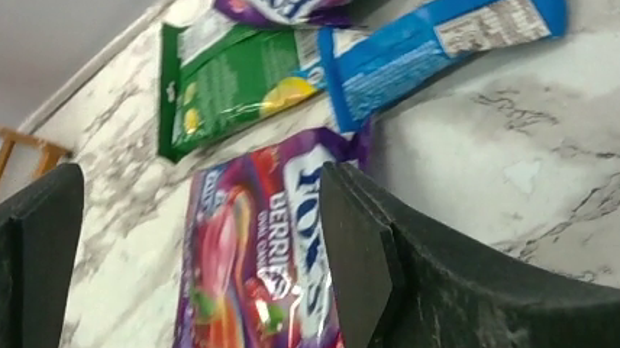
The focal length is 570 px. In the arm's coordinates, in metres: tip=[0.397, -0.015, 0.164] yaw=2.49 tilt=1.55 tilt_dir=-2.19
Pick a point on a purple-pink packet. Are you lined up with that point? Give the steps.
Purple-pink packet: at (261, 261)
Spot straight below the gripper: (496, 296)
Offset right in the image ≈ -0.101 m
Offset up in the image ≈ 0.038 m
Image right, in the arm's axes = (cos(yaw), sin(yaw)) = (cos(2.49), sin(2.49)) = (-0.795, 0.606)
Image up, in the arm's axes = (-sin(yaw), cos(yaw)) = (-0.606, -0.795)
Move = offset right · image right + offset up · image up = -0.101 · (-0.795, 0.606) + 0.038 · (-0.606, -0.795) = (0.057, -0.091) m
New position = tip + move = (0.397, -0.015) + (0.057, -0.091) = (0.454, -0.106) m
Distance to move = √(0.057² + (-0.091)²) = 0.107 m
Lined up (within 0.02 m)? 0.107 ≥ 0.02, so no
